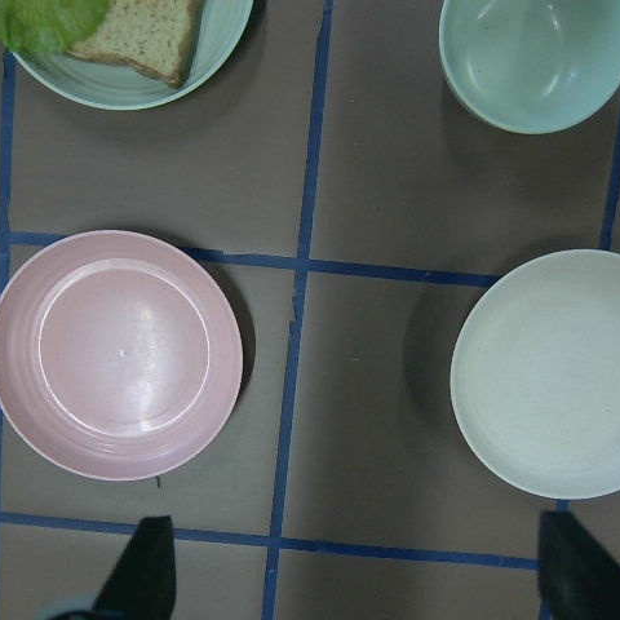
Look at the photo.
The cream-white plate near column 579, row 355 on the left side of the tool? (yes/no)

no

Robot, how far forward along the approach axis is the pink plate near column 114, row 348 from your fingertips?

about 0.338 m

find the forward offset of the cream-white plate near column 579, row 355 from the fingertips along the gripper's pointing direction

about 0.333 m

Which direction, left or right, aligns the end effector with the pink plate near column 114, row 348?

left

